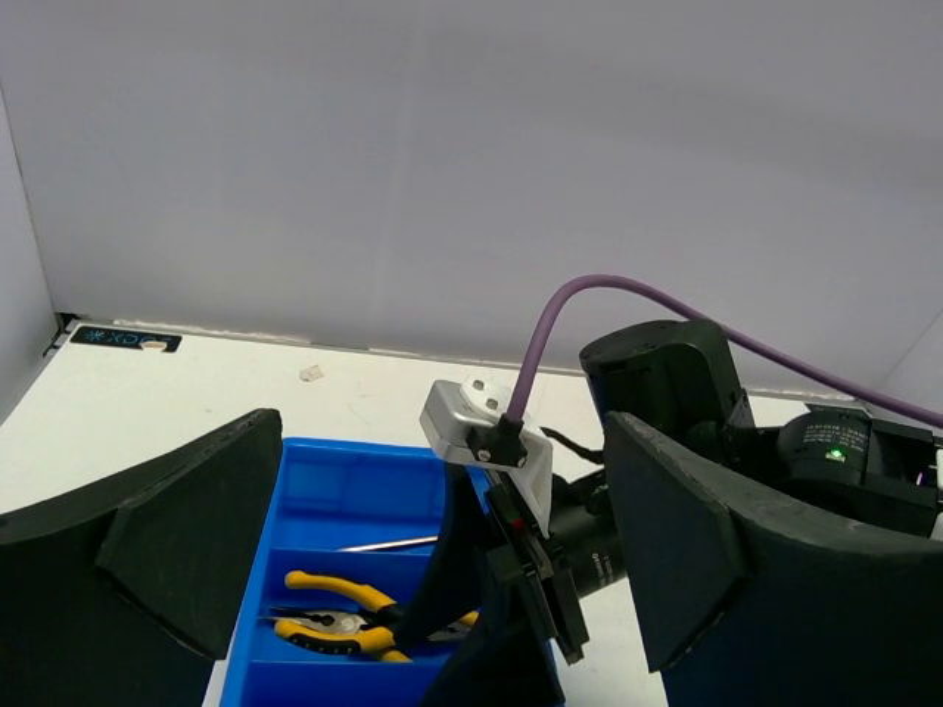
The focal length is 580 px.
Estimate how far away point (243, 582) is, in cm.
12.6
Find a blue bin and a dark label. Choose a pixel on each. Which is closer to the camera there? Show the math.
Blue bin: at (342, 494), depth: about 49.9 cm
Dark label: at (90, 335), depth: about 64.6 cm
Comparison: 49.9 < 64.6
Answer: blue bin
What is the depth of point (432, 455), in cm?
48.8
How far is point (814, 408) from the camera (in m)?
0.851
